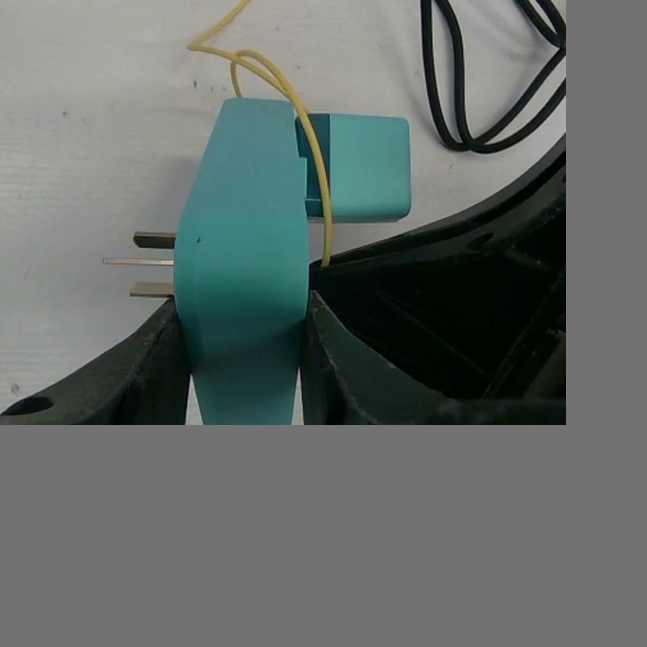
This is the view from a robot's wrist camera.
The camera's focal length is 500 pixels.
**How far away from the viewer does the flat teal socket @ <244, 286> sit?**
Measured from the camera, the flat teal socket @ <244, 286> is 11.5 cm away.

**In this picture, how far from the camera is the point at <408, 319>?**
The point at <408, 319> lies at roughly 17.7 cm from the camera.

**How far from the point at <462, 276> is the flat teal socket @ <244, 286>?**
Straight-line distance, the flat teal socket @ <244, 286> to the point at <462, 276>: 8.2 cm.

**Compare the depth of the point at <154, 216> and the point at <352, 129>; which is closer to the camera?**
Comparing how far the point at <154, 216> and the point at <352, 129> are from the camera, the nearer is the point at <352, 129>.

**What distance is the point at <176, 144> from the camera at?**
Along the camera's viewing axis, the point at <176, 144> is 30.1 cm out.

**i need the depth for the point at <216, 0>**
The point at <216, 0> lies at roughly 31.4 cm from the camera.

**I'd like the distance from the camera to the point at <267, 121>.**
In camera coordinates, the point at <267, 121> has a depth of 18.5 cm.

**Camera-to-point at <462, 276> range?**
The distance from the camera to the point at <462, 276> is 16.3 cm.

